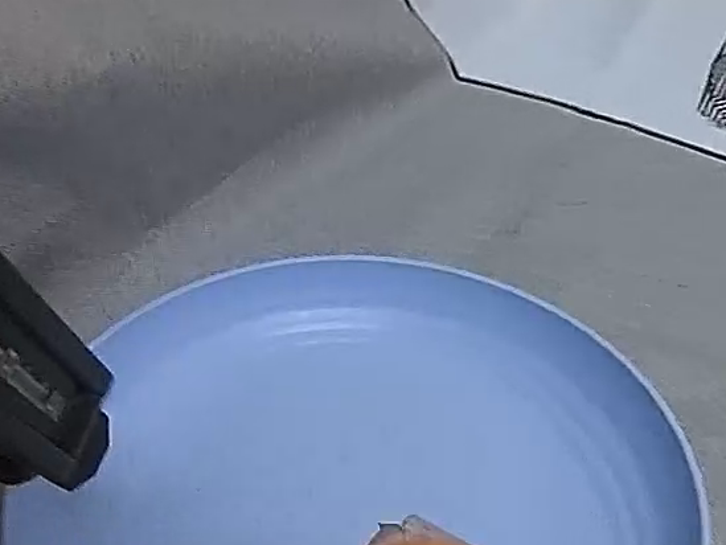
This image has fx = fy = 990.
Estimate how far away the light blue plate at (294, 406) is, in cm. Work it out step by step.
True size ≈ 20.0 cm
Edges: (14, 491), (690, 452)
Size in pixels = √((690 − 14)² + (491 − 452)²) = 677 px
Distance from the camera = focal length × true size ÷ size in pixels = 990 × 20.0 ÷ 677 = 29.2 cm
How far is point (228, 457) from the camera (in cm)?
30.0
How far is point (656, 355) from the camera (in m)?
0.361
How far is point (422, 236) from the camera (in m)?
0.395
